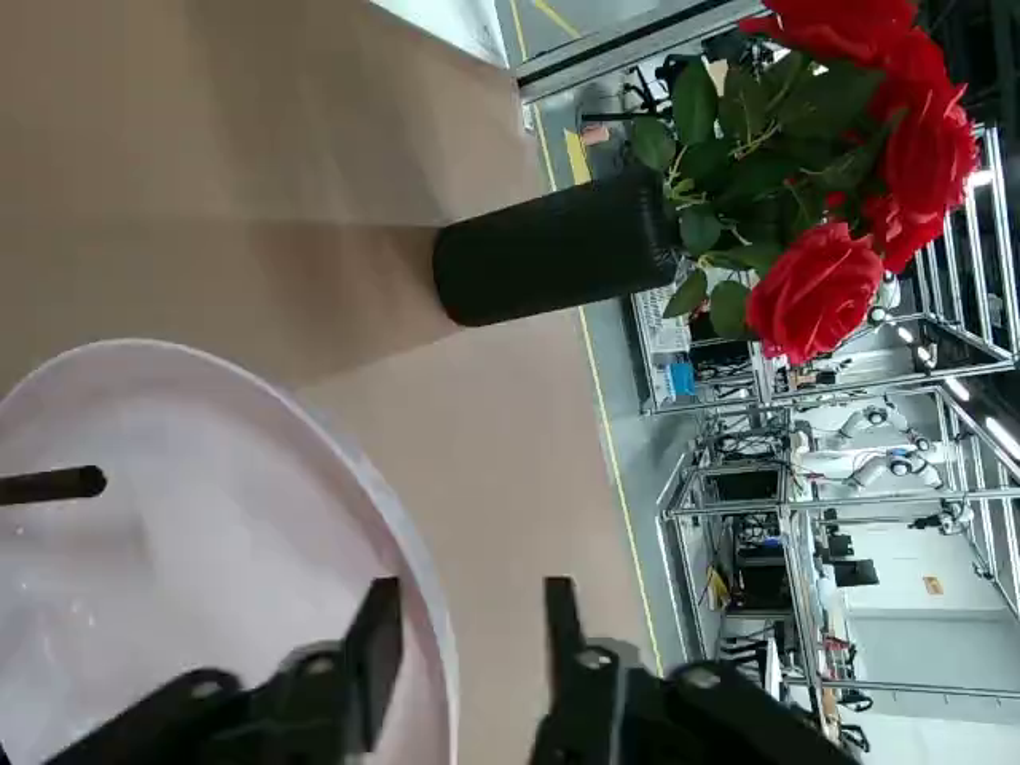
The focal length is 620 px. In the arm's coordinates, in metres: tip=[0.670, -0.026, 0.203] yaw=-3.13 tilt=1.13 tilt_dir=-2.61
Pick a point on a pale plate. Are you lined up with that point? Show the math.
Pale plate: at (231, 545)
Spot straight below the gripper: (314, 602)
Error right in the image ≈ -0.011 m
Error up in the image ≈ 0.016 m
Image right, in the arm's axes = (cos(yaw), sin(yaw)) = (cos(-3.13), sin(-3.13)) = (-1.000, -0.012)
Image up, in the arm's axes = (-sin(yaw), cos(yaw)) = (0.012, -1.000)
Move = error right * image right + error up * image up = -0.011 * (-1.000, -0.012) + 0.016 * (0.012, -1.000) = (0.011, -0.016) m
New position = tip + move = (0.670, -0.026) + (0.011, -0.016) = (0.681, -0.042) m
Distance to move = sqrt(0.011^2 + (-0.016)^2) = 0.019 m
Lined up (within 0.02 m)? 0.019 < 0.02, so yes
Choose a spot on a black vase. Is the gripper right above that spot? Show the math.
Black vase: at (600, 239)
Spot straight below the gripper: (314, 602)
Error right in the image ≈ 0.239 m
Error up in the image ≈ 0.257 m
Image right, in the arm's axes = (cos(yaw), sin(yaw)) = (cos(-3.13), sin(-3.13)) = (-1.000, -0.012)
Image up, in the arm's axes = (-sin(yaw), cos(yaw)) = (0.012, -1.000)
Move = error right * image right + error up * image up = 0.239 * (-1.000, -0.012) + 0.257 * (0.012, -1.000) = (-0.236, -0.260) m
New position = tip + move = (0.670, -0.026) + (-0.236, -0.260) = (0.434, -0.286) m
Distance to move = sqrt((-0.236)^2 + (-0.260)^2) = 0.351 m
Lined up (within 0.02 m)? 0.351 >= 0.02, so no
